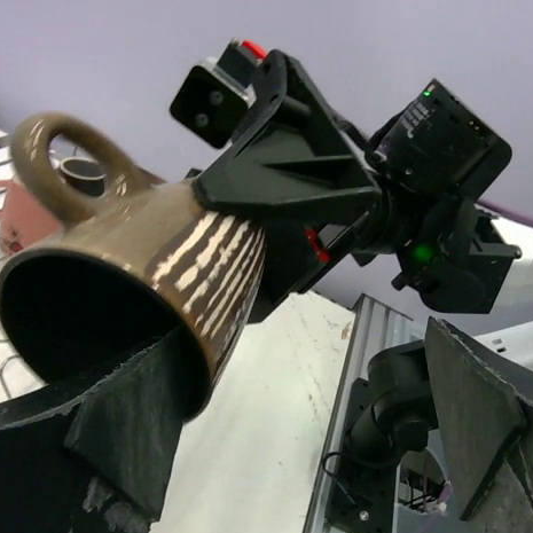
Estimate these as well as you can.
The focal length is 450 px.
Operator: Suppose a coordinate system puts the pink mug at x=26, y=222 at a lower x than the brown mug at x=141, y=264. Toward which image side, left or right, does x increase?
Robot: Right
Operator: If a grayscale depth render shows close things white and distant things black, which would be blacker, the pink mug at x=26, y=222 or the brown mug at x=141, y=264?
Robot: The pink mug
Operator: Is the claim 'the pink mug at x=26, y=222 is nearer the camera than the brown mug at x=141, y=264' false?
Robot: Yes
Operator: To check whether a tray fits between them, you run a ruler from the brown mug at x=141, y=264 toward the pink mug at x=26, y=222. Which way in the picture does it point, right or left?
Robot: Left
